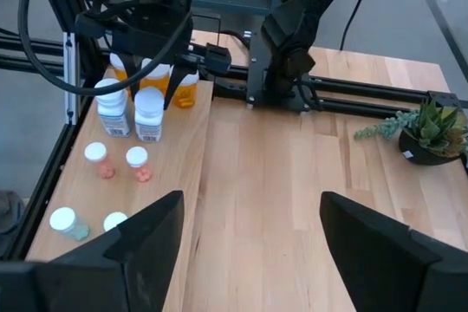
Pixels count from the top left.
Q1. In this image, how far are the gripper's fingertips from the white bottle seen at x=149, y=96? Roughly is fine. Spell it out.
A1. Three hundred one millimetres.

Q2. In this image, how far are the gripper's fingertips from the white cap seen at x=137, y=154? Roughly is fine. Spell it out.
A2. Two hundred seventy-seven millimetres.

